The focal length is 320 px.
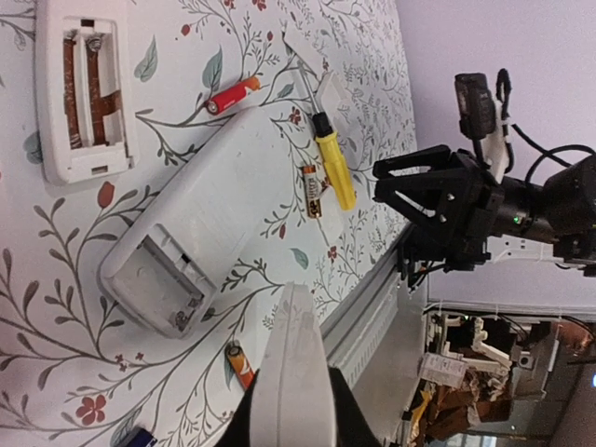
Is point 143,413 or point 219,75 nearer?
point 143,413

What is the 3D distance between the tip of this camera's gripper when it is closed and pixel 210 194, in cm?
9.2

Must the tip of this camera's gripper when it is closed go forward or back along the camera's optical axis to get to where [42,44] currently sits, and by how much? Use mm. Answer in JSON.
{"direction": "back", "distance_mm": 18}

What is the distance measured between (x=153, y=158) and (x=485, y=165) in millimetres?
253

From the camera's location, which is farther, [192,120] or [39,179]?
[192,120]

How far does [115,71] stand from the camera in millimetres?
99

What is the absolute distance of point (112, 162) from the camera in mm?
103

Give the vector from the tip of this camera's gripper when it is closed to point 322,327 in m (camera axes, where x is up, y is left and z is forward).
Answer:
(-0.049, -0.025, 0.191)

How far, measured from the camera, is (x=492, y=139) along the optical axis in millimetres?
225

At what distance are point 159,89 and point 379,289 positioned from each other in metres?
0.380

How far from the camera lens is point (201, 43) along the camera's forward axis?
0.157m

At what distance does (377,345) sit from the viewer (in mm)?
423

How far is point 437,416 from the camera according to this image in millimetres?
3453

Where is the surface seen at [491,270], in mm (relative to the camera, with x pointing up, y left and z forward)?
(-129, -494, 693)

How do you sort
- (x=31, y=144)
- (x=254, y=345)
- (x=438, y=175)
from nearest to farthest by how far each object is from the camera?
(x=31, y=144), (x=254, y=345), (x=438, y=175)

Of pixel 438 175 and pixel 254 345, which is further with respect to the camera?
pixel 438 175

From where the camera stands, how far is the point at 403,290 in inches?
21.47

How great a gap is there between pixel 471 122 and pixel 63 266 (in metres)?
0.282

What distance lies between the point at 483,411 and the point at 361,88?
4.620m

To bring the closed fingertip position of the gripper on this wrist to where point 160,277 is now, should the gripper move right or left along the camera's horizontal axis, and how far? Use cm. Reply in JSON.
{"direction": "left", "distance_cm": 6.0}

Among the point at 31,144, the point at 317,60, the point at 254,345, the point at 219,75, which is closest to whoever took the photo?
the point at 31,144

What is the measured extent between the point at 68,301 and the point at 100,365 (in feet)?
0.108

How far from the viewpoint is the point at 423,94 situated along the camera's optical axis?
0.676m

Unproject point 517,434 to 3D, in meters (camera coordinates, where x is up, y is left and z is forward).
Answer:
(-3.008, -3.104, 2.985)

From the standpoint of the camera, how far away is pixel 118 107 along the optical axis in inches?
4.11

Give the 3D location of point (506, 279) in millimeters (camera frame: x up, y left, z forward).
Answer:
(-153, -533, 675)

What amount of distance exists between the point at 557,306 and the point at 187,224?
2.902ft
